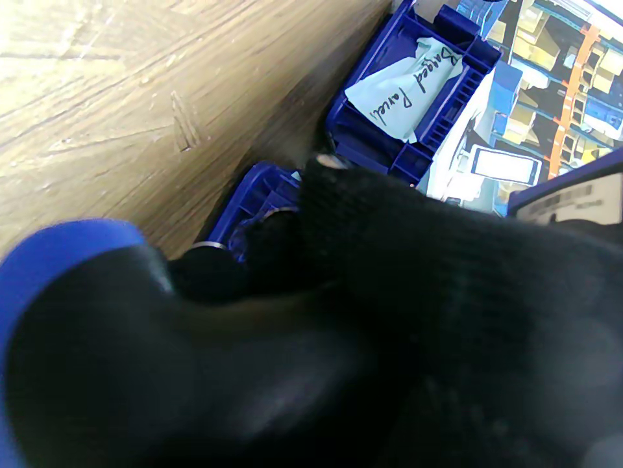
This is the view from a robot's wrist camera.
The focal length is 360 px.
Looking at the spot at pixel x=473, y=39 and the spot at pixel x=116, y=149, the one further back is the spot at pixel x=473, y=39.
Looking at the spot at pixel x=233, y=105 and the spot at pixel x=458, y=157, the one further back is the spot at pixel x=458, y=157.
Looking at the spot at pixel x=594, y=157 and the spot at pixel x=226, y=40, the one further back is the spot at pixel x=594, y=157.
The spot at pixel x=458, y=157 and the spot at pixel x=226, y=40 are 0.63 m apart.
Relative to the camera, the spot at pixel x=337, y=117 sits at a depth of 0.42 m.
